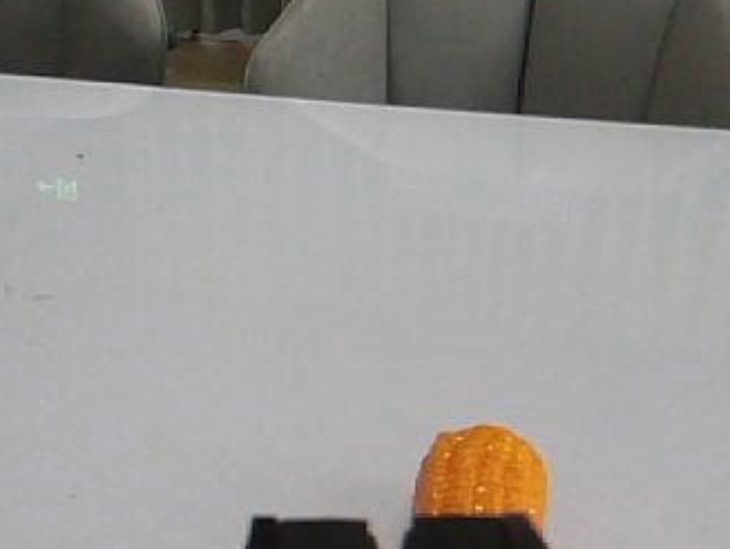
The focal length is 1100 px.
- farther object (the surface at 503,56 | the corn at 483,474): The surface at 503,56.
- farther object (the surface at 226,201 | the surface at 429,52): The surface at 429,52.
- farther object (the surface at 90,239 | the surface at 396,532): The surface at 90,239.
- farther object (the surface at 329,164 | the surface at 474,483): The surface at 329,164.
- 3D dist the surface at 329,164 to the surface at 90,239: 19.7 cm.
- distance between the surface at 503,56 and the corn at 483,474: 74.1 cm.
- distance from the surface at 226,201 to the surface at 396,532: 34.0 cm.
